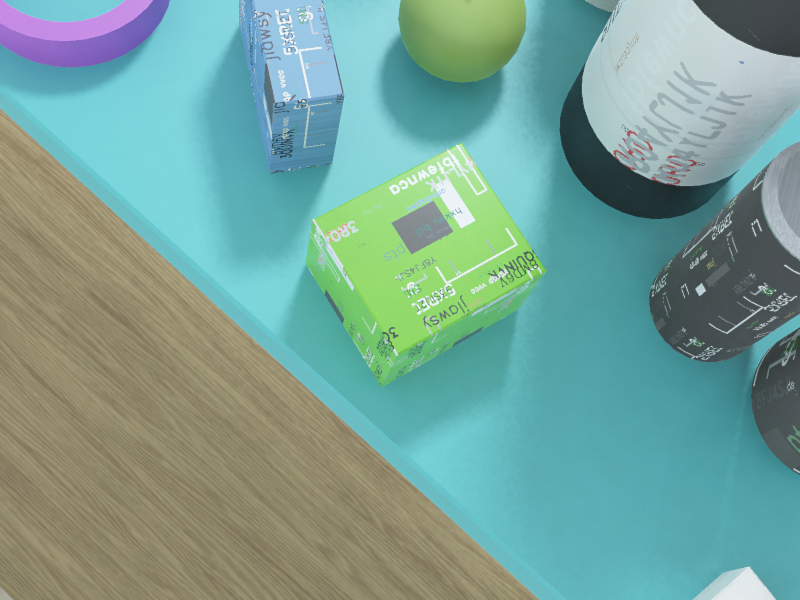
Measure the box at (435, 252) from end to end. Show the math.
Actual size ≈ 8.8 cm
Opposite edges: (334, 310), (506, 212)
Apparent size = sqrt((506 - 334)^2 + (310 - 212)^2) = 198 px
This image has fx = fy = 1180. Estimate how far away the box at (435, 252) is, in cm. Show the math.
Distance from the camera = focal length * actual size / apparent size = 1180 * 8.8 / 198 = 52.4 cm
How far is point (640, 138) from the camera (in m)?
0.506
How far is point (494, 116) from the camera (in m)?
0.574
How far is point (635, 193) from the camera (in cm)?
54.6
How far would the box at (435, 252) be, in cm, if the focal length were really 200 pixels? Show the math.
Distance from the camera = focal length * actual size / apparent size = 200 * 8.8 / 198 = 8.9 cm
